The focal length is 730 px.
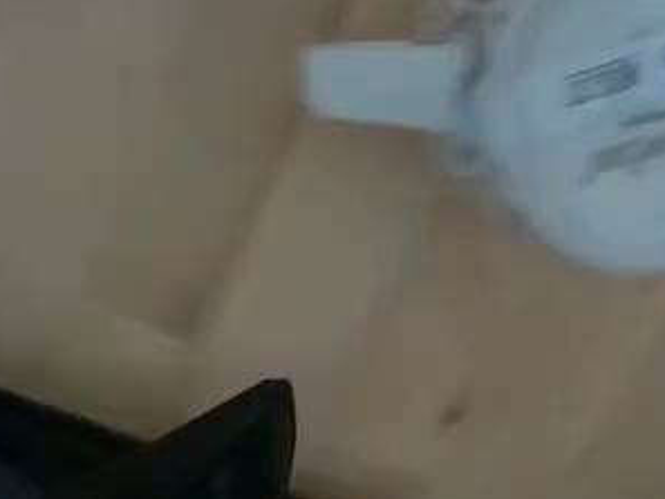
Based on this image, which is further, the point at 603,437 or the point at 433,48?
the point at 603,437

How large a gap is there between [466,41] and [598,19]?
0.024 meters

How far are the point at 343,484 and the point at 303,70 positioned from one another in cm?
14.6

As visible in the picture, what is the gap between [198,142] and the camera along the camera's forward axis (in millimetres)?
233

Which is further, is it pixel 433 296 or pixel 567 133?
pixel 433 296

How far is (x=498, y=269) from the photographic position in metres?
0.238

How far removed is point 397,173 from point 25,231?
118mm

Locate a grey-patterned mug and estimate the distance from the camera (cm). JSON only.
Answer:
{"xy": [652, 74], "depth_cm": 12.3}

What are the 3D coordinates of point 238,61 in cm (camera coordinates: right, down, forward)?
(-2.7, -5.5, 22.5)

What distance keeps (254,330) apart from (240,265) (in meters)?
0.023

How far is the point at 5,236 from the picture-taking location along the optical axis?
24.6 cm

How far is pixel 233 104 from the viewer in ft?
0.751

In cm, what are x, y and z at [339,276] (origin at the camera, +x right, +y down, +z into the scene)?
(0.3, 0.9, 24.2)

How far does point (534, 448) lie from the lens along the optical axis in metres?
0.256

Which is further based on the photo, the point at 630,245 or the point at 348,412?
the point at 348,412

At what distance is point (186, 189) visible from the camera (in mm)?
237

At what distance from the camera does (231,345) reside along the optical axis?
0.826ft

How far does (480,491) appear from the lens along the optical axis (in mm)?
263
